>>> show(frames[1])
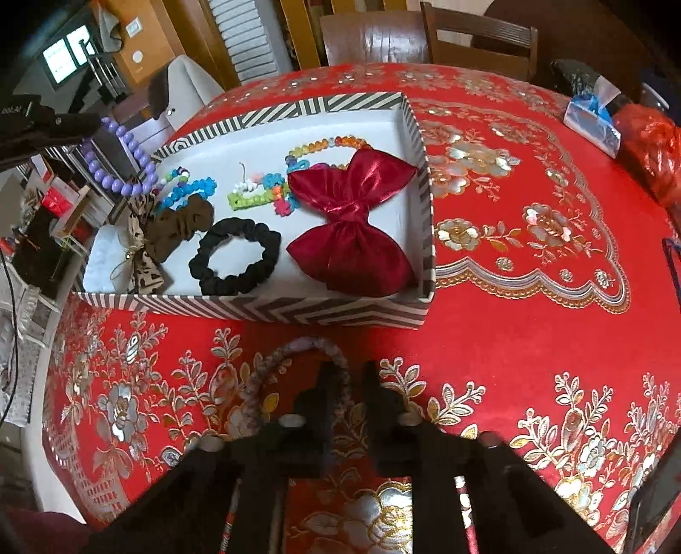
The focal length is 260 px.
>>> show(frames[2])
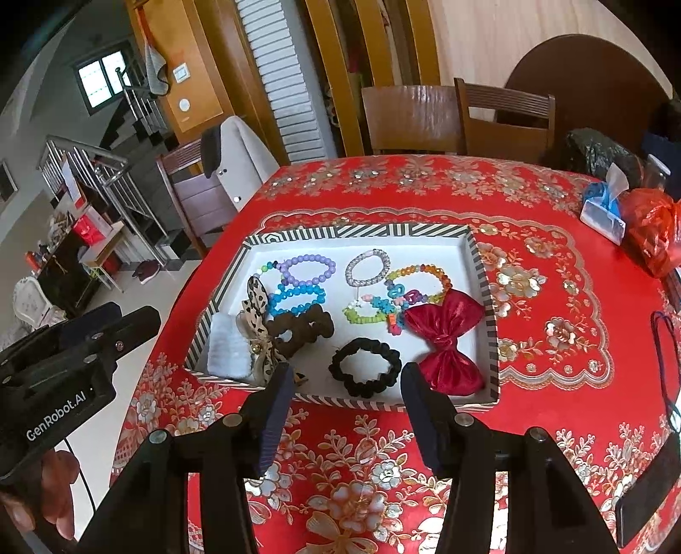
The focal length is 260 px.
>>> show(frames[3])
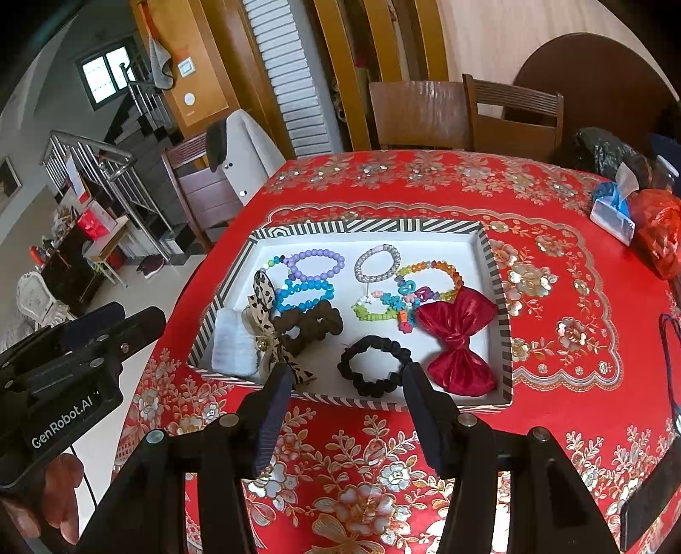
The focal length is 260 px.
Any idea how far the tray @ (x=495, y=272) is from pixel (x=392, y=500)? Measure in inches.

9.6

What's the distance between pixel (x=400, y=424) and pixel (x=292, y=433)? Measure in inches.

4.0

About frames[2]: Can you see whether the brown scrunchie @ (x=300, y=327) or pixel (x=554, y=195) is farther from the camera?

pixel (x=554, y=195)

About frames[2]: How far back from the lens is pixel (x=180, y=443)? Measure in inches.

2.6

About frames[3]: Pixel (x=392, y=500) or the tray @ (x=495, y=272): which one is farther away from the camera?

tray @ (x=495, y=272)

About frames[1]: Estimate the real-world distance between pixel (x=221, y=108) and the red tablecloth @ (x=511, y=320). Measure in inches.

22.2

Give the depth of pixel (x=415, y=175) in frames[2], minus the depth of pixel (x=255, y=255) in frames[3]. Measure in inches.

3.5

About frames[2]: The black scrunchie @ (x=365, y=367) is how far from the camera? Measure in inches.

10.1

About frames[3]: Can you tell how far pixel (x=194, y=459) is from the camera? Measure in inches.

2.4

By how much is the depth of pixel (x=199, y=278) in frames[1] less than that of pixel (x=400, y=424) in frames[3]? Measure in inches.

2.1

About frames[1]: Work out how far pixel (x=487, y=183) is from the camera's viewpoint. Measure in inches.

6.8

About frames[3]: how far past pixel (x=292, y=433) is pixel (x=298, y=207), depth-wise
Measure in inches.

9.2

